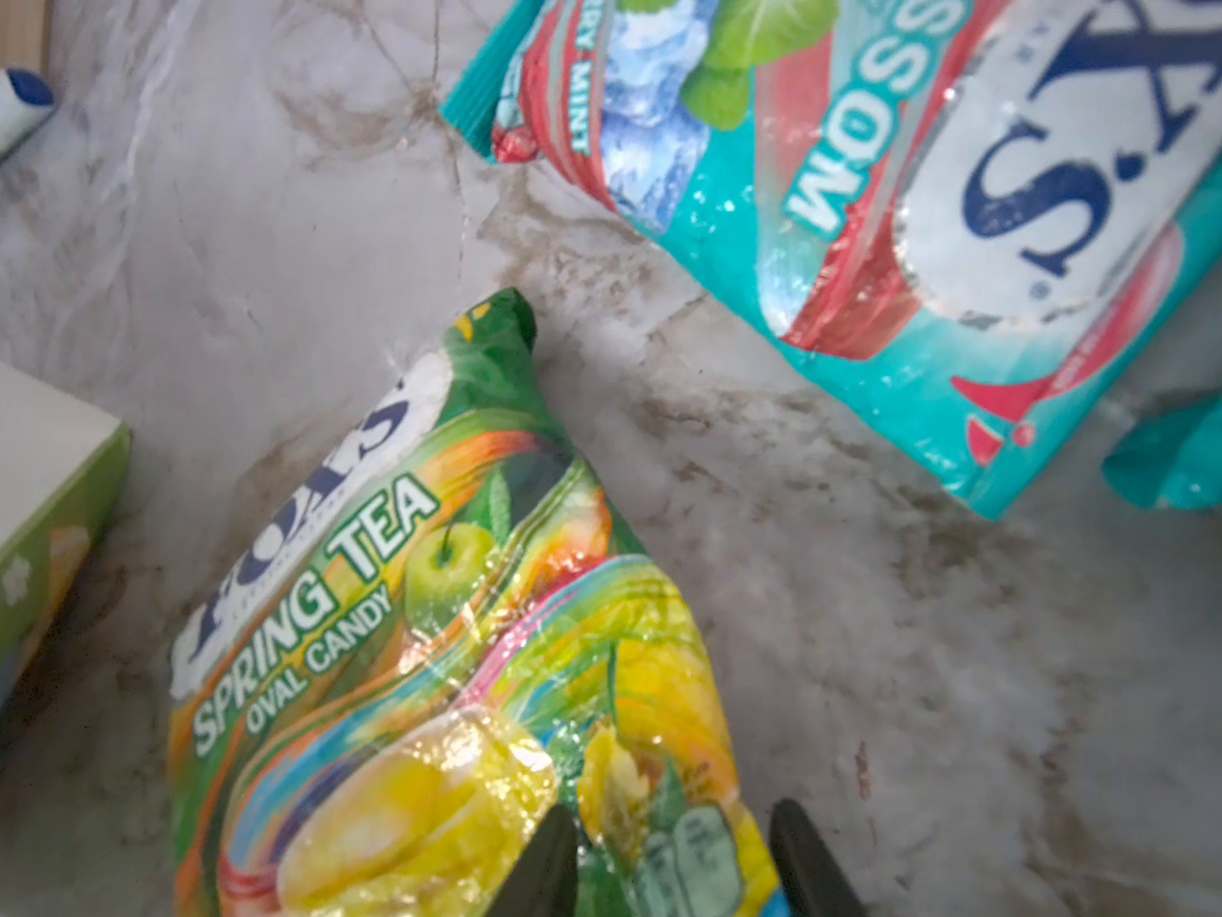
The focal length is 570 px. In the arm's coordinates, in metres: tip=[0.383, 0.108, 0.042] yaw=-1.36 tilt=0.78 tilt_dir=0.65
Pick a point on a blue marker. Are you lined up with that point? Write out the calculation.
Blue marker: at (14, 104)
Going straight down, the gripper lands at: (667, 833)
Offset right in the picture ≈ -0.347 m
Offset up in the picture ≈ 0.272 m
Picture right, in the arm's axes = (cos(yaw), sin(yaw)) = (cos(-1.36), sin(-1.36)) = (0.209, -0.978)
Picture up, in the arm's axes = (-sin(yaw), cos(yaw)) = (0.978, 0.209)
Move = offset right × picture right + offset up × picture up = -0.347 × (0.209, -0.978) + 0.272 × (0.978, 0.209) = (0.193, 0.396) m
New position = tip + move = (0.383, 0.108) + (0.193, 0.396) = (0.576, 0.504) m
Distance to move = √(0.193² + 0.396²) = 0.441 m
Lined up (within 0.02 m)? 0.441 ≥ 0.02, so no
